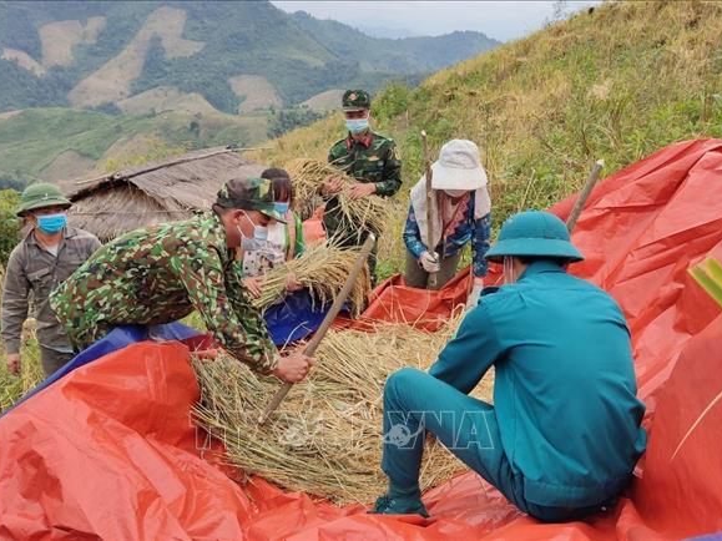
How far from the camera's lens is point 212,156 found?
1087 centimetres

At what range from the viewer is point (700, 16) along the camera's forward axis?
8.01 m

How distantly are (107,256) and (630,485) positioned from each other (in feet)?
6.42

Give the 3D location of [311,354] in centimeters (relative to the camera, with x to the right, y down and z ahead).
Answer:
(-19, 32, 258)

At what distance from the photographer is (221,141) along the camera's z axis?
69.5 m

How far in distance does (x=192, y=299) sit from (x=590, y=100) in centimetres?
494

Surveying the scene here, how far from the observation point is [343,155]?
4213 millimetres

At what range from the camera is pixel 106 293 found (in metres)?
2.58

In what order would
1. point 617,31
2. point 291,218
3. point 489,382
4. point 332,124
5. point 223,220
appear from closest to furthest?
point 223,220 → point 489,382 → point 291,218 → point 617,31 → point 332,124

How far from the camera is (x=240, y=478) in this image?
8.34 ft

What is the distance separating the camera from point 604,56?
855cm

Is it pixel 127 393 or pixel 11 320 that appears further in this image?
pixel 11 320

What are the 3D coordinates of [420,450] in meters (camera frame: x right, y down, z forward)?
(0.19, 0.56, 2.09)

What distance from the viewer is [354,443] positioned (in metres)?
2.57

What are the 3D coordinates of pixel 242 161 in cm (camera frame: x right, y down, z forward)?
(-201, -185, 1133)

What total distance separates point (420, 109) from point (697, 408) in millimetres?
10628

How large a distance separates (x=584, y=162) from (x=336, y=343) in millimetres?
2899

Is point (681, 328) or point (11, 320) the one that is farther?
point (11, 320)

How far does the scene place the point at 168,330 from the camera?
309 cm

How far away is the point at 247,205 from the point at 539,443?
1.26m

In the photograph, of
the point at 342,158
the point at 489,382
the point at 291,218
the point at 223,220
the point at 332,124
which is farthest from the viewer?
the point at 332,124

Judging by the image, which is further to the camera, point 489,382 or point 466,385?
point 489,382

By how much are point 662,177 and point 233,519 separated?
2297 mm
